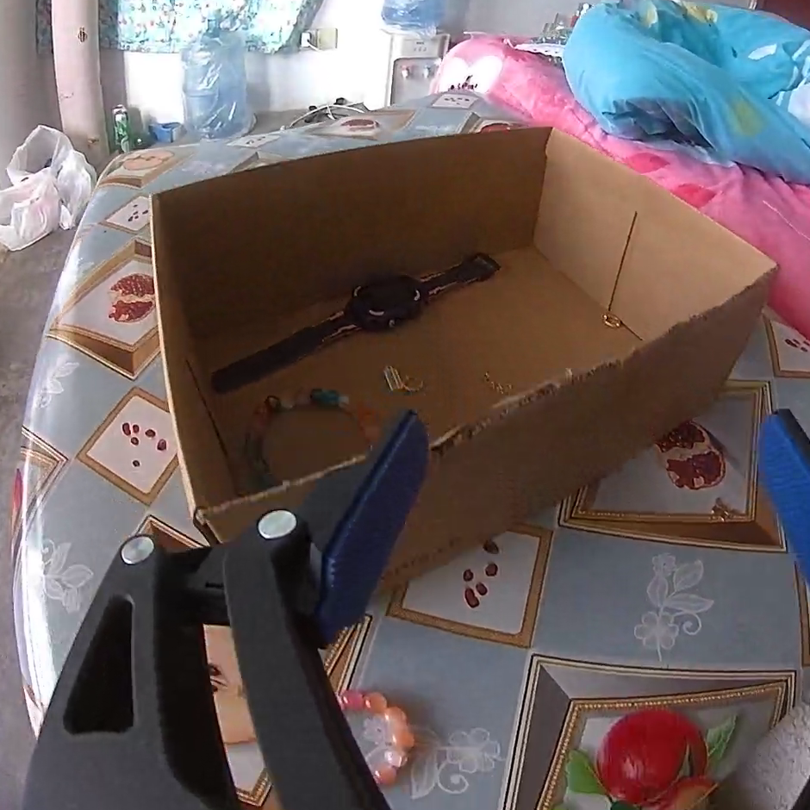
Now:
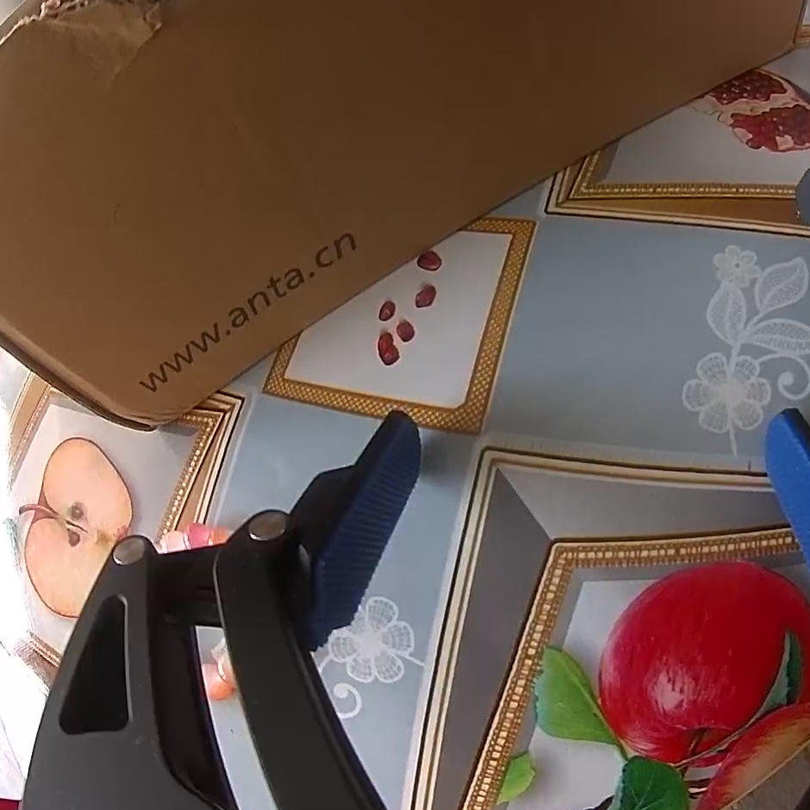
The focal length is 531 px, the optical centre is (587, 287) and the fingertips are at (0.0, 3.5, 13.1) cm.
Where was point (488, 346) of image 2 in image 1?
[531, 602]
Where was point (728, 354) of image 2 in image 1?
[657, 612]
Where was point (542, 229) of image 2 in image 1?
[557, 535]
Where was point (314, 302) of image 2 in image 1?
[422, 567]
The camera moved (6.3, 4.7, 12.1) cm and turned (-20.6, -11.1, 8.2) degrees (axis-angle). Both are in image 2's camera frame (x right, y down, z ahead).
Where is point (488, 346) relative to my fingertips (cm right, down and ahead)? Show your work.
Match in image 1: (531, 602)
Lens distortion: noticeable, but triangulation still works here
Corrected for the turn = (531, 602) rotated by (20.6, 11.1, -8.2) degrees = (663, 380)
Parallax in x = 663 − 488 = 175 px
Pixels from centre = 663 − 587 = 76 px
Depth = (focal length × move right − pixels from centre × move ahead) ÷ parallax = (531 × 6.3 − 76 × 12.1) ÷ 175 = (3345.3 − 919.6) ÷ 175 = 2425.7 ÷ 175 = 13.9 cm
Right of the camera = (x − centre x) × depth ÷ focal length = (488 − 587) × 13.9 ÷ 531 = -2.6 cm
Down from the camera = (y − centre y) × depth ÷ focal length = (346 − 287) × 13.9 ÷ 531 = 1.5 cm
From the fingertips = (right, down, depth) − fingertips = (-2.6, 1.5, 13.9) − (0.0, 3.5, 13.1) = (-2.6, -2.0, 0.8) cm
Between the fingers? maybe
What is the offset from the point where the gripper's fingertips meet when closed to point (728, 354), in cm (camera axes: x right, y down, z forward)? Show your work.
Match in image 1: (657, 612)
Lens distortion: too large to triangulate
Depth ≈ 13.6 cm
Right of the camera = (x − centre x) × depth ÷ focal length = (728 − 587) × 13.6 ÷ 531 = 3.6 cm
Down from the camera = (y − centre y) × depth ÷ focal length = (354 − 287) × 13.6 ÷ 531 = 1.7 cm
From the fingertips = (right, down, depth) − fingertips = (3.6, 1.7, 13.6) − (0.0, 3.5, 13.1) = (3.6, -1.8, 0.5) cm
Between the fingers? maybe
